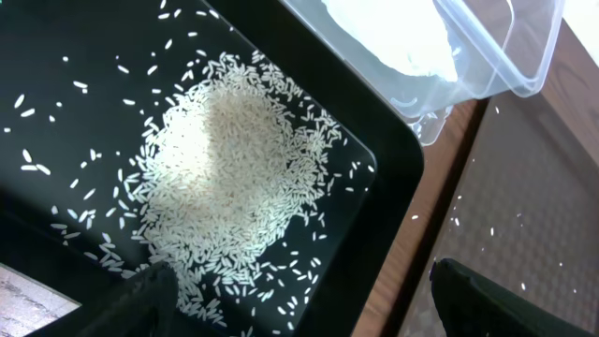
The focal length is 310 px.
How far away from the fingertips is the black tray near (90, 31)?
Around 180 millimeters, I'd say.

